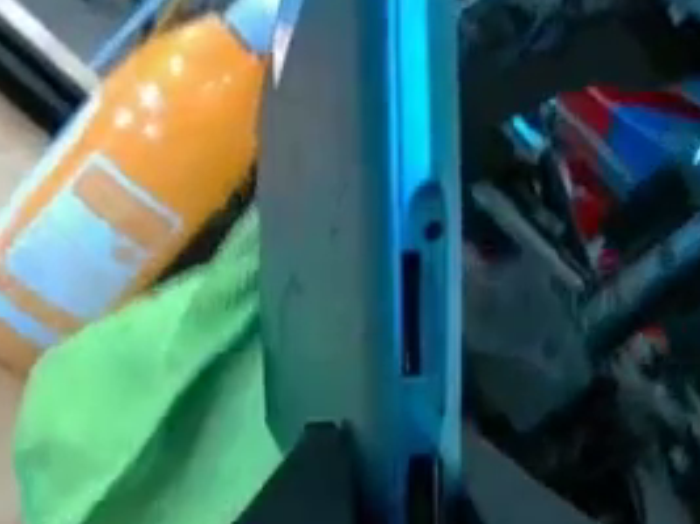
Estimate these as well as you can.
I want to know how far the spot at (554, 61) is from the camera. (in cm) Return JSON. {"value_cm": 50}
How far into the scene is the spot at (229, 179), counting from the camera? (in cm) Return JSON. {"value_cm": 40}
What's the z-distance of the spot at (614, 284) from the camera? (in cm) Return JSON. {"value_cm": 27}
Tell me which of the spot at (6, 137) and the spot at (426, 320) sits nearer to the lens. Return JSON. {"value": "spot at (426, 320)"}
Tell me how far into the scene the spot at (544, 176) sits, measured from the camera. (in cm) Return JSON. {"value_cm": 121}
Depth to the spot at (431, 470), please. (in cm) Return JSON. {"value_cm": 9}
